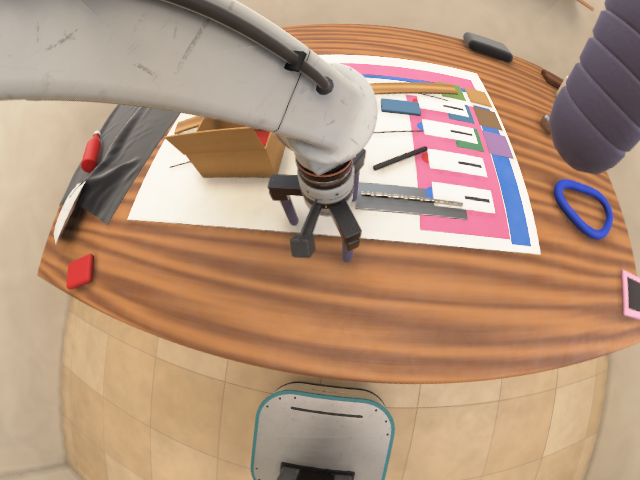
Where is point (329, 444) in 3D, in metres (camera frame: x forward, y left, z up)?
(0.673, -0.033, -0.709)

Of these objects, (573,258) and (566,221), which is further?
(566,221)

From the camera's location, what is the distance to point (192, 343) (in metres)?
0.39

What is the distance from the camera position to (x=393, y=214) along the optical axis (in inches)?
17.39

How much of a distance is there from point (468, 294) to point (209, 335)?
0.46 metres

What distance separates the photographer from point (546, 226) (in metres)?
0.41

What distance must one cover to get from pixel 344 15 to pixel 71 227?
77.90 inches

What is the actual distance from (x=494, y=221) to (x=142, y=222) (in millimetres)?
773

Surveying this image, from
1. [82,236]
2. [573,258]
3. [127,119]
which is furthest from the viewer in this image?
[127,119]

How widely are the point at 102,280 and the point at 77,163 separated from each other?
1679mm

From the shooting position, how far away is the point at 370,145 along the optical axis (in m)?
0.51

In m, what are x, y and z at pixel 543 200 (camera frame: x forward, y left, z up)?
(0.429, -0.532, 0.094)

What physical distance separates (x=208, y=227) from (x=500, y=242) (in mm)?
577

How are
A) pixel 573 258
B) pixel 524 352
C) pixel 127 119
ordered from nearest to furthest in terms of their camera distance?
pixel 524 352 → pixel 573 258 → pixel 127 119

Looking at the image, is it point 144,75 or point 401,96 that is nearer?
point 144,75

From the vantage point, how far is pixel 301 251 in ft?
0.95

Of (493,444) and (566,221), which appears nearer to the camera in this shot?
(566,221)

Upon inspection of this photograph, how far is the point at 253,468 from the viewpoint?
0.64 metres

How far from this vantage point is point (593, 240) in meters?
0.37

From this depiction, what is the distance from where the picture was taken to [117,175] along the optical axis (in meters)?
0.56

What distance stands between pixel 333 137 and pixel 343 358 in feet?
1.05

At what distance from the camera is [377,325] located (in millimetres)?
378

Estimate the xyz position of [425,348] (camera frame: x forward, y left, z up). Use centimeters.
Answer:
(35.5, -16.9, -17.4)
